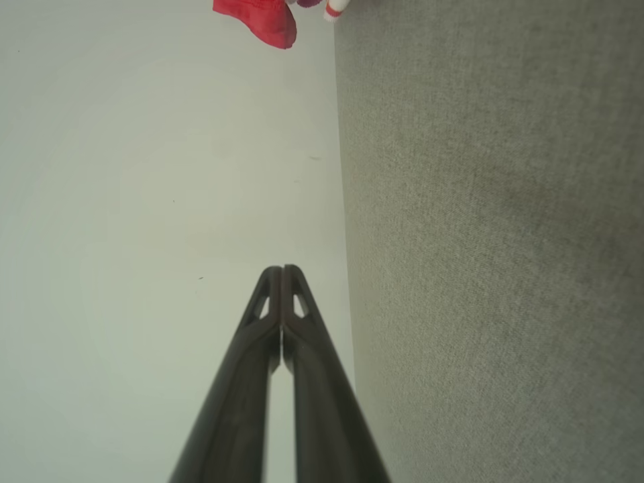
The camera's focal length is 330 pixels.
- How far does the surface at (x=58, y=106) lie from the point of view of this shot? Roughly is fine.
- 401 mm
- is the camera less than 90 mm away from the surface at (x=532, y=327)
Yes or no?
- no
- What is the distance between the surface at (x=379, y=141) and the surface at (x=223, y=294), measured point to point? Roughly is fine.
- 453 mm
